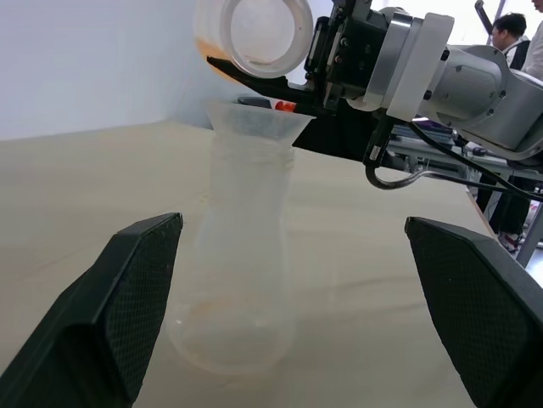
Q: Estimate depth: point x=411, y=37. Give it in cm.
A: Somewhere near 18.4 cm.
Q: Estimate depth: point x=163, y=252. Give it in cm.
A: Somewhere near 8.4 cm.
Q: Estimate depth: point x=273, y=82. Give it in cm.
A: Somewhere near 21.5 cm.
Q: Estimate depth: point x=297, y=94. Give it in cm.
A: Somewhere near 22.3 cm.
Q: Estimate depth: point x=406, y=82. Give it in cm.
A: Somewhere near 19.0 cm.
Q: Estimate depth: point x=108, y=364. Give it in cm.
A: Somewhere near 6.0 cm.
